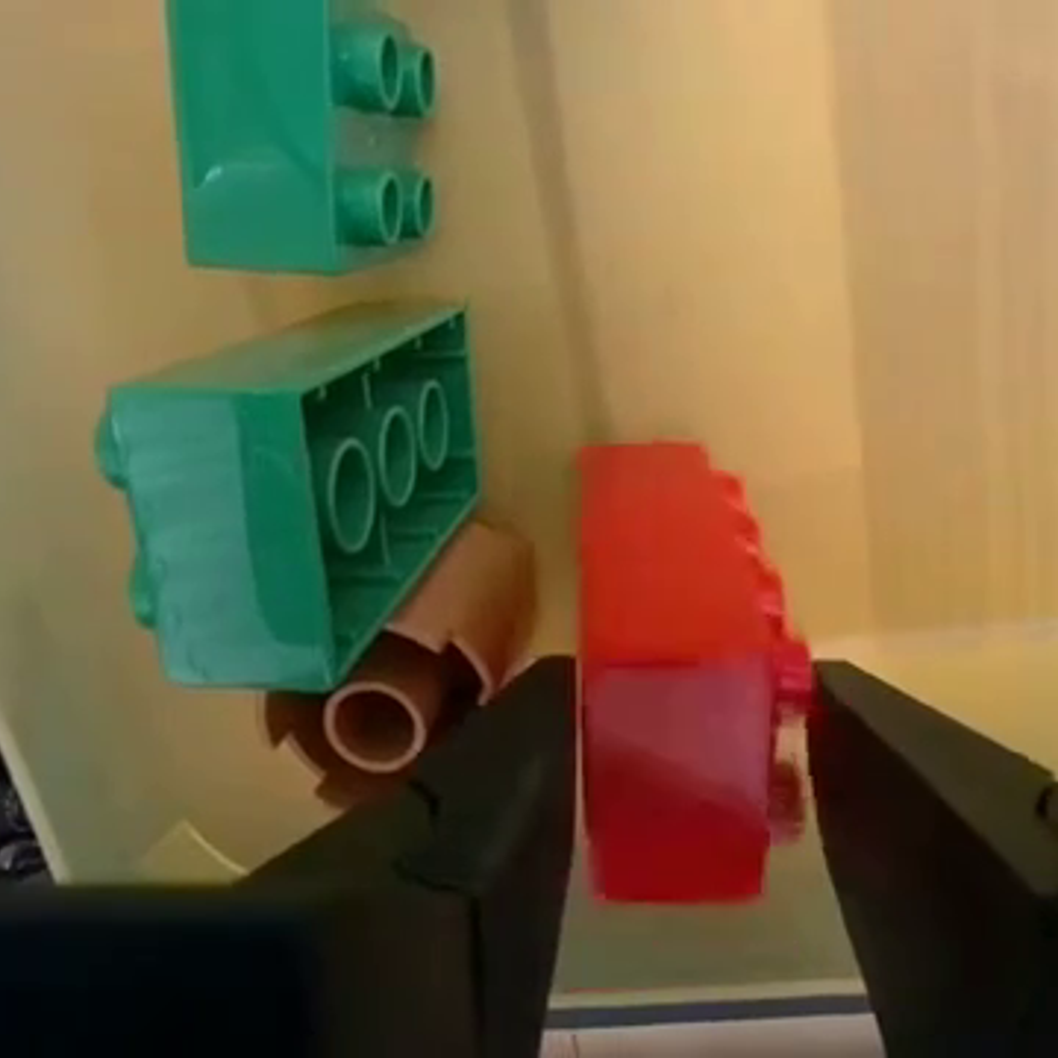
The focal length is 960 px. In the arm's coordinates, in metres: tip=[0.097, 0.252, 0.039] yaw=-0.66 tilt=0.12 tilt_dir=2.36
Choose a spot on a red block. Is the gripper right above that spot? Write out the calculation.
Red block: pixel (683, 615)
Where the gripper would land: (699, 694)
Error right in the image ≈ -0.002 m
Error up in the image ≈ 0.014 m
Image right, in the arm's axes = (cos(yaw), sin(yaw)) = (cos(-0.66), sin(-0.66)) = (0.790, -0.613)
Image up, in the arm's axes = (-sin(yaw), cos(yaw)) = (0.613, 0.790)
Move = error right * image right + error up * image up = -0.002 * (0.790, -0.613) + 0.014 * (0.613, 0.790) = (0.007, 0.012) m
Goal = tip + move = (0.097, 0.252) + (0.007, 0.012) = (0.104, 0.264) m
Length of the move = sqrt(0.007^2 + 0.012^2) = 0.014 m
Lined up (within 0.02 m)? 0.014 < 0.02, so yes
